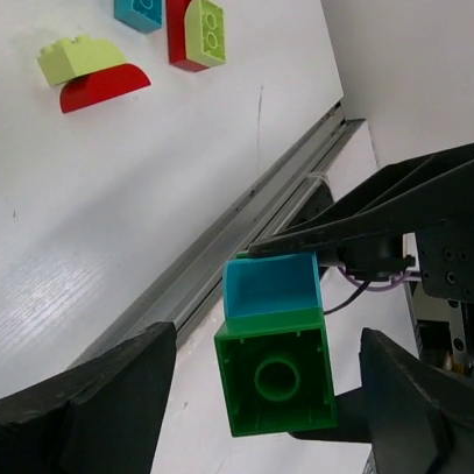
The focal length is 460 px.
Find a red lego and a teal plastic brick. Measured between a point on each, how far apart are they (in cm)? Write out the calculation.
Red lego: at (113, 82), depth ~ 32.4 cm
Teal plastic brick: at (134, 18), depth ~ 35.6 cm
Offset across the image ~ 6.5 cm
Depth offset = 35.6 - 32.4 = 3.2 cm
Total distance = sqrt(offset across the image**2 + depth offset**2) = sqrt(6.5**2 + 3.2**2) = 7.2 cm
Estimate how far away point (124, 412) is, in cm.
10.5
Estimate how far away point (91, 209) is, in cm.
34.7
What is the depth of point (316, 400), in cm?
14.3
